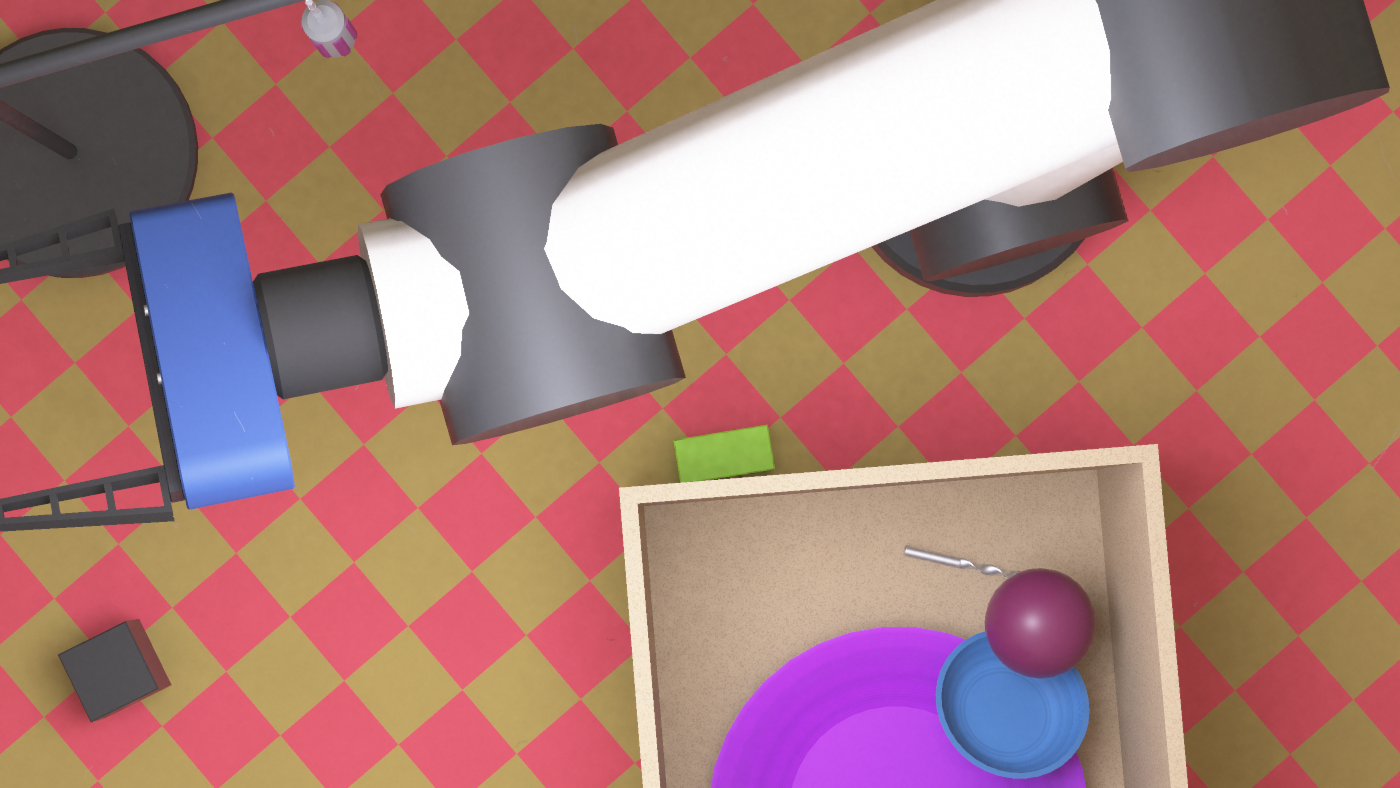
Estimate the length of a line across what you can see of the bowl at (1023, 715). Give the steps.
True size ≈ 8.1 cm
Edge pixels: (937, 682), (1082, 739)
Apparent size = sqrt((1082 - 937)^2 + (739 - 682)^2) = 156 px
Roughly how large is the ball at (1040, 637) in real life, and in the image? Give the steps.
True size ≈ 5.6 cm
Edge pixels: (1040, 568), (1040, 678)
Apparent size = 678 - 568 = 110 px
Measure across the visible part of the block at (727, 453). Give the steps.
True size ≈ 5.0 cm
Edge pixels: (677, 462), (770, 447)
Apparent size = sqrt((770 - 677)^2 + (462 - 447)^2) = 94 px
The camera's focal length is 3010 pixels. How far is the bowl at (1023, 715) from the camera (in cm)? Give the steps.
Distance from the camera = focal length * true size / apparent size = 3010 * 8.1 / 156 = 156.3 cm
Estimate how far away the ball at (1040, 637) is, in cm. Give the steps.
Distance from the camera = focal length * true size / apparent size = 3010 * 5.6 / 110 = 153.2 cm
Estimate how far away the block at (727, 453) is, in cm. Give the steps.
Distance from the camera = focal length * true size / apparent size = 3010 * 5.0 / 94 = 160.1 cm
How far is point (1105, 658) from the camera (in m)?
1.610
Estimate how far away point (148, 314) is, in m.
1.295
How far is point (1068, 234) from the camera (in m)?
1.474
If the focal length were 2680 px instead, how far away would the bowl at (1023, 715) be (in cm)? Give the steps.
Distance from the camera = focal length * true size / apparent size = 2680 * 8.1 / 156 = 139.2 cm
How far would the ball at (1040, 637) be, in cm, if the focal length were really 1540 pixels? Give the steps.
Distance from the camera = focal length * true size / apparent size = 1540 * 5.6 / 110 = 78.4 cm
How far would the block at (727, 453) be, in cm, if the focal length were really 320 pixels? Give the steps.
Distance from the camera = focal length * true size / apparent size = 320 * 5.0 / 94 = 17.0 cm
